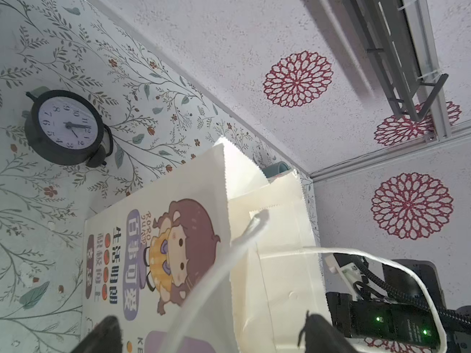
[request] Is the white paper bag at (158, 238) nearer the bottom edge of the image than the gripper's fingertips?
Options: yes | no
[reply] no
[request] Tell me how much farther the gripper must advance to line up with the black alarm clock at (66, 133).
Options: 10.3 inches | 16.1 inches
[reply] 10.3 inches
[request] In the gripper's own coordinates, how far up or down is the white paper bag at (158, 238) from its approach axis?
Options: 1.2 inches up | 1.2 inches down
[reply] 1.2 inches down
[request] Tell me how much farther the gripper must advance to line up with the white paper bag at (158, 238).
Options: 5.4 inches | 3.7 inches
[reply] 3.7 inches
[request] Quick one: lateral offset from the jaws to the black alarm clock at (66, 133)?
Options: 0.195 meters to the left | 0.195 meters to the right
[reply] 0.195 meters to the left
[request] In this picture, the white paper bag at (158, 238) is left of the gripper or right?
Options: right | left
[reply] left
